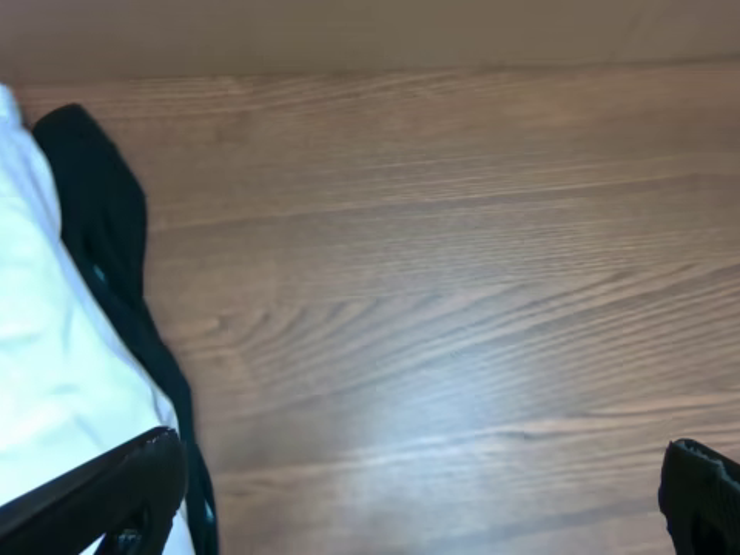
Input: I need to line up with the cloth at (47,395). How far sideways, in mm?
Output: 245 to the left
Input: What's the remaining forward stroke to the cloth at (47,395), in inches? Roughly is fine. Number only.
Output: 7
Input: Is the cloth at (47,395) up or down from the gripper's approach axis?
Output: down
